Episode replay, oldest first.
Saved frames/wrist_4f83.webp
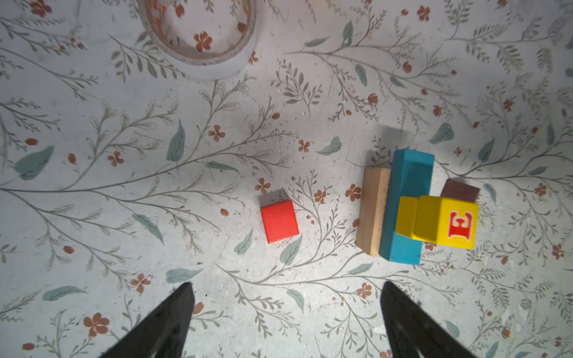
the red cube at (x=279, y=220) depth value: 18.2 centimeters
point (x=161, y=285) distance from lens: 18.0 centimeters
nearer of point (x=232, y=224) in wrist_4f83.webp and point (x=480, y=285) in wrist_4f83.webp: Point (x=232, y=224) in wrist_4f83.webp
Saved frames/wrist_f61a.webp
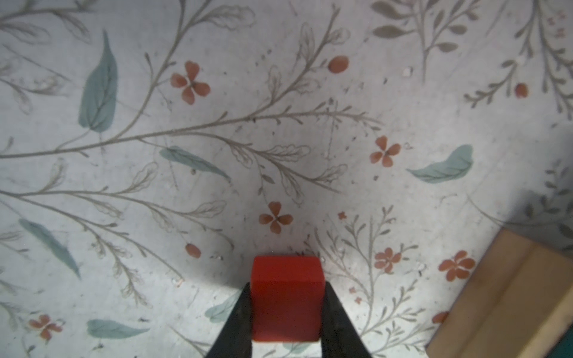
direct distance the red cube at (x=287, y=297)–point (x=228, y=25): 10.1 centimeters
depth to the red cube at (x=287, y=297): 8.2 centimeters
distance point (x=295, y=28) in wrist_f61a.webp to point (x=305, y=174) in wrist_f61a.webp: 5.3 centimeters
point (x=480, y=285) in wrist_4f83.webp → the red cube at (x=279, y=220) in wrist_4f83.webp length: 24.8 centimeters
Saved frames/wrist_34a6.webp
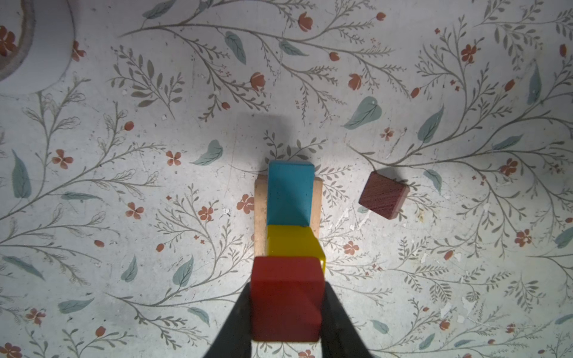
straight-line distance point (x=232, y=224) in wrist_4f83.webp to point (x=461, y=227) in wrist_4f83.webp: 17.4 centimeters
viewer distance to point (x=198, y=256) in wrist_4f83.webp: 18.5 centimeters
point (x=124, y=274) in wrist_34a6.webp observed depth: 17.9 centimeters
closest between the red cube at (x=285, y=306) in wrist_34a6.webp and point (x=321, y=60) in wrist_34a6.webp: The red cube at (x=285, y=306) in wrist_34a6.webp
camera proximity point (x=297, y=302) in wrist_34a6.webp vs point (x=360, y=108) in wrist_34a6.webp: Point (x=297, y=302) in wrist_34a6.webp
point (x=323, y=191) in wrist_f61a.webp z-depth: 9.0 centimeters
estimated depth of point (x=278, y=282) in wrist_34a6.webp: 8.0 centimeters
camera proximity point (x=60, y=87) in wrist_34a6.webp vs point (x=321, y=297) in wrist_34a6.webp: Point (x=321, y=297) in wrist_34a6.webp
